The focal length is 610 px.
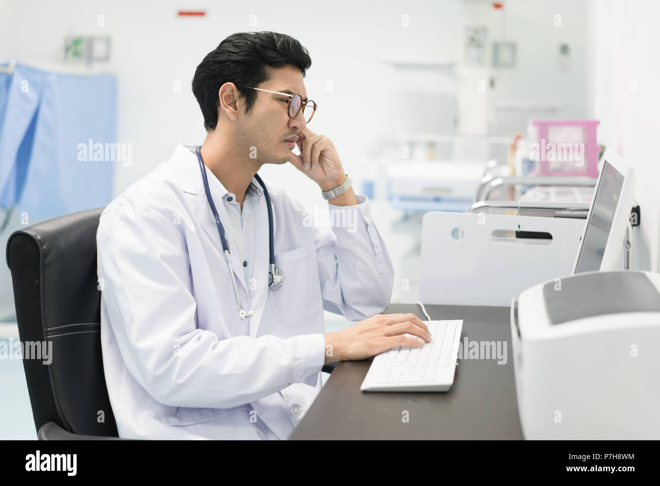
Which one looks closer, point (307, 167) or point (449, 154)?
point (307, 167)

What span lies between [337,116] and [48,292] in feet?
8.43

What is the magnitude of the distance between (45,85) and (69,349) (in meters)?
2.49

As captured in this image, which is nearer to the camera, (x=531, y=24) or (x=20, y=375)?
(x=20, y=375)

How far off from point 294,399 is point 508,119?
114 inches

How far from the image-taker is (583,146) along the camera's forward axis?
2.52 m

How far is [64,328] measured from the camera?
3.15ft

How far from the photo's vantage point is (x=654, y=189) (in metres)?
1.27

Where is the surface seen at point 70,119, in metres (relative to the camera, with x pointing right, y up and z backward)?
(-1.36, 0.65, -3.20)

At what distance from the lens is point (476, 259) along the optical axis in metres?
1.47

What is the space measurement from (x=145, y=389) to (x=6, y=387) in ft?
6.69

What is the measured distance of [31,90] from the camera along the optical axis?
299cm

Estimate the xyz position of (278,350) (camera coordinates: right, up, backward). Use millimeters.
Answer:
(-83, -173, -988)

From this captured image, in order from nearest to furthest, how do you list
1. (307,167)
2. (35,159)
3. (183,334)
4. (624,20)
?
1. (183,334)
2. (307,167)
3. (624,20)
4. (35,159)

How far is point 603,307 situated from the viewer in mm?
688

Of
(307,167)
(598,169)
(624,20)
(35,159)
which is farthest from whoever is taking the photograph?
(35,159)

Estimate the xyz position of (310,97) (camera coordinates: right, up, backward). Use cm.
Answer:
(-10, 78, -328)

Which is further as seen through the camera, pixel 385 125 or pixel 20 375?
pixel 385 125

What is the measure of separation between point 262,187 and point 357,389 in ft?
1.93

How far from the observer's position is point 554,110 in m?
3.61

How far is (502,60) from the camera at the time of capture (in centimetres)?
361

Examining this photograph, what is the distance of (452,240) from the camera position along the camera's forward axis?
1482 millimetres
